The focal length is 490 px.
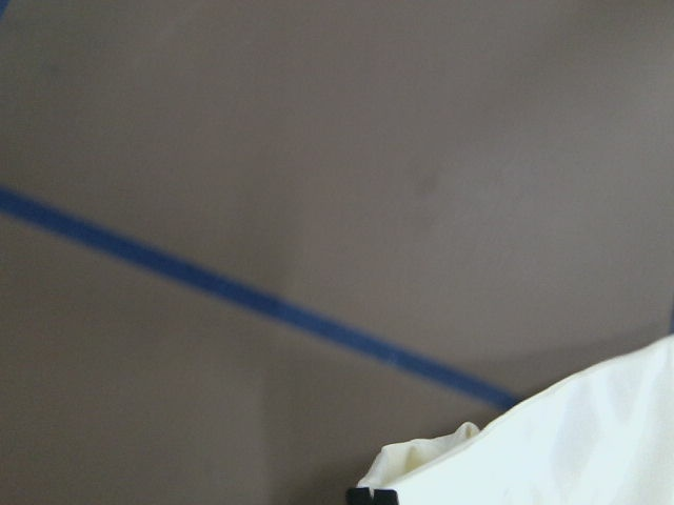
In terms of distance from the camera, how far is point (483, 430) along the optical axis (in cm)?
22.1

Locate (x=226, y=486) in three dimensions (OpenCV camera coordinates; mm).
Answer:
(-46, 97, 205)

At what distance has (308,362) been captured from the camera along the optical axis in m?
0.219

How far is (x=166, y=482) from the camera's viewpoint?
19.9cm

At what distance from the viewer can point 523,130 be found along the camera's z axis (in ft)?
0.884

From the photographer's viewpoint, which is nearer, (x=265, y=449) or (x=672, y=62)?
(x=265, y=449)

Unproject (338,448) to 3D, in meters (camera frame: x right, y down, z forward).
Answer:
(0.000, 0.086, 0.218)

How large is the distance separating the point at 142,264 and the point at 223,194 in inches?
1.83

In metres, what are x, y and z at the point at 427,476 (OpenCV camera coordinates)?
(0.036, 0.088, 0.194)

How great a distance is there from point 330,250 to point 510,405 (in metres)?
0.117

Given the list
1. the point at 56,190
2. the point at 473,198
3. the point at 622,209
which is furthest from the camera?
the point at 622,209

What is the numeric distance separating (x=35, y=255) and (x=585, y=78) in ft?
0.986

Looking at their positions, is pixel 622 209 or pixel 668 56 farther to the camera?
pixel 668 56

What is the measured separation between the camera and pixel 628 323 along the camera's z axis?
26.8 centimetres

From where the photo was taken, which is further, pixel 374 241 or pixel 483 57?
pixel 483 57

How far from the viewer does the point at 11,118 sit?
0.669 feet

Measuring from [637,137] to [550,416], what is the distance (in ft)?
0.573

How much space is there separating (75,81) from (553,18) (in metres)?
0.260

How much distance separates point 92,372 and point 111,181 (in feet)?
0.264

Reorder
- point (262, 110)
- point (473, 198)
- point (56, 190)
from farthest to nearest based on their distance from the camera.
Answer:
point (473, 198) > point (262, 110) > point (56, 190)

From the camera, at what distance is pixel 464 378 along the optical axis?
0.238 meters

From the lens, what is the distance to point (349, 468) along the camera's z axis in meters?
0.218

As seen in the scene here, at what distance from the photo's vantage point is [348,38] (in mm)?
250
